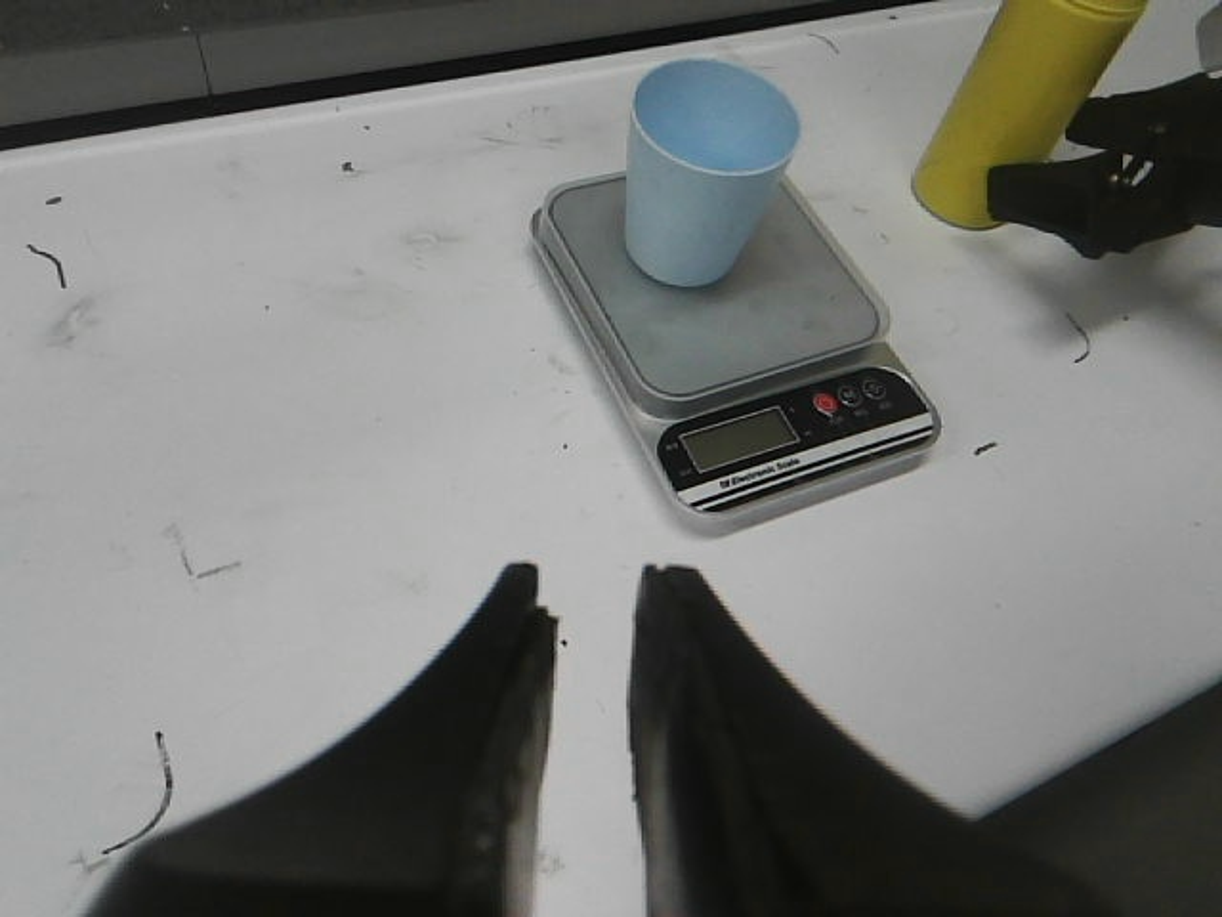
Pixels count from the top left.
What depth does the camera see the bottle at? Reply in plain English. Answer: Approximately 47.6 centimetres.
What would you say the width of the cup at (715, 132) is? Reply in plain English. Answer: I'd estimate 6.4 centimetres.
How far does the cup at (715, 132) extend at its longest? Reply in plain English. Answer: Estimated 10.1 centimetres.
